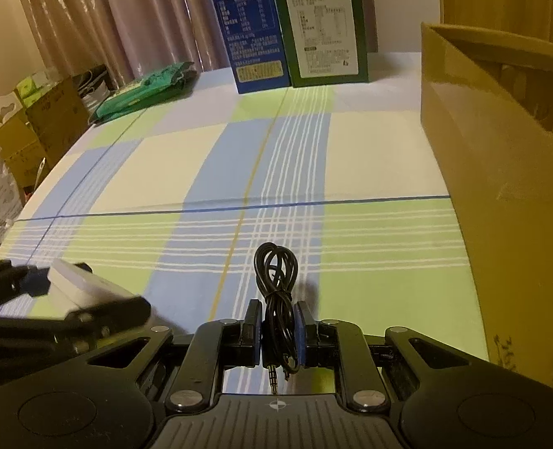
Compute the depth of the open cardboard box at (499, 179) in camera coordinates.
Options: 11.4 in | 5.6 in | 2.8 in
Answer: 5.6 in
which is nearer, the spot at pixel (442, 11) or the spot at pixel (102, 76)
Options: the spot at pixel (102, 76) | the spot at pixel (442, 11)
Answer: the spot at pixel (442, 11)
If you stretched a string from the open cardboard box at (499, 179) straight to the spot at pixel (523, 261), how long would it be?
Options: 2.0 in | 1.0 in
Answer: 2.0 in
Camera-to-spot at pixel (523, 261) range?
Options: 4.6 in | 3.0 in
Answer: 4.6 in
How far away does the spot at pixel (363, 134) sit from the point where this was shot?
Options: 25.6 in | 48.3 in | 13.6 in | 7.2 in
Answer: 13.6 in
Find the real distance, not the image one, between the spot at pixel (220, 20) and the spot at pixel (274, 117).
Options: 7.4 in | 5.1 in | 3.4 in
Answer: 7.4 in
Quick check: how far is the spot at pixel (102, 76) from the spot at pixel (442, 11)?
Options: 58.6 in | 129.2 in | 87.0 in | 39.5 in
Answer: 58.6 in
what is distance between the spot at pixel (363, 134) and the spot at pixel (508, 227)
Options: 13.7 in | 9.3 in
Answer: 9.3 in
